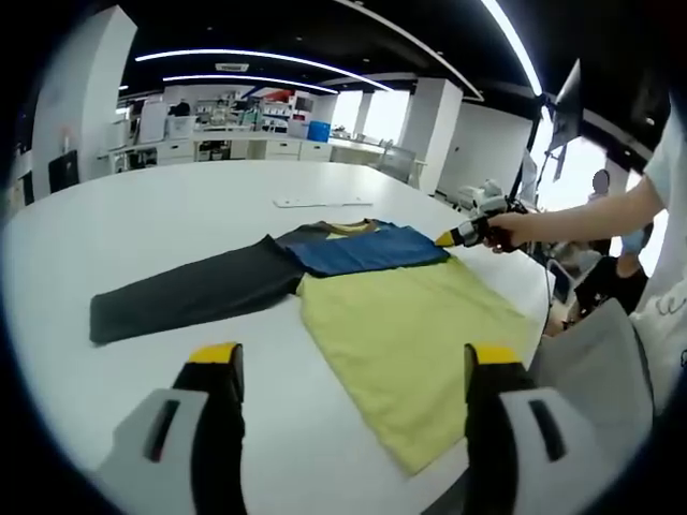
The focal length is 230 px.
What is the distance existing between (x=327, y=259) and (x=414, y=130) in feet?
14.977

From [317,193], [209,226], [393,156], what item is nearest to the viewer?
[209,226]

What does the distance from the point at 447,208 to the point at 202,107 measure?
680.9 centimetres

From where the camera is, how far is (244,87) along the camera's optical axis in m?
4.666

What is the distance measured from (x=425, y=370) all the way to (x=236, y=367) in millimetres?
202

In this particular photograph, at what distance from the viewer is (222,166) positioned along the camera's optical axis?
2.528ft

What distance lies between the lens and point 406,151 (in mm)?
2801

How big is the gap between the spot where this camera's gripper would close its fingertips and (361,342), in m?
0.123

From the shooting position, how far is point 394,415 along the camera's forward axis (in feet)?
0.539

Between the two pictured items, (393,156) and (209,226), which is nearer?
(209,226)

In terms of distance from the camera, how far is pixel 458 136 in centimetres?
432.2

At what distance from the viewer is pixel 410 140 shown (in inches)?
161.31

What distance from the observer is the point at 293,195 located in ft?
1.976

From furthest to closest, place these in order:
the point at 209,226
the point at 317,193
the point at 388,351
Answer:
the point at 317,193 → the point at 209,226 → the point at 388,351

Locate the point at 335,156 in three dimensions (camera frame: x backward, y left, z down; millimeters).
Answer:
(-2852, 225, -1293)

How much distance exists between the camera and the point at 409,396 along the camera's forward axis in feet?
0.606

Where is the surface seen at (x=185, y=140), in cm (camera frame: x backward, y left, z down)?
(-154.5, 162.0, -108.9)

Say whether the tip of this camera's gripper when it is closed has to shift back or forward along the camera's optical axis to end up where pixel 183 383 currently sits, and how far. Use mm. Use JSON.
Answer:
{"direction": "back", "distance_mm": 64}

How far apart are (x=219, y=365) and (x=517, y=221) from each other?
50.7 cm

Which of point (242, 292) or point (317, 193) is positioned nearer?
point (242, 292)

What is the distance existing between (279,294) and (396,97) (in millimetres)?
6283

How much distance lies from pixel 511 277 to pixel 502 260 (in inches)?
3.84

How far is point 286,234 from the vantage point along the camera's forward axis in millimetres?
401

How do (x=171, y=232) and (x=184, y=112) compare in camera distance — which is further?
(x=184, y=112)

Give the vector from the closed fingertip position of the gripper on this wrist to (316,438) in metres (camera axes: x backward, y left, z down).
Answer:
(-0.011, 0.027, 0.100)

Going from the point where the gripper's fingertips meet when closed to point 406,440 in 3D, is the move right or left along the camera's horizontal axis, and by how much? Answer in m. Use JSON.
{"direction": "right", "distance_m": 0.050}

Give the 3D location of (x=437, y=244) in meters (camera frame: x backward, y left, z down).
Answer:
(-0.478, -0.189, -0.018)
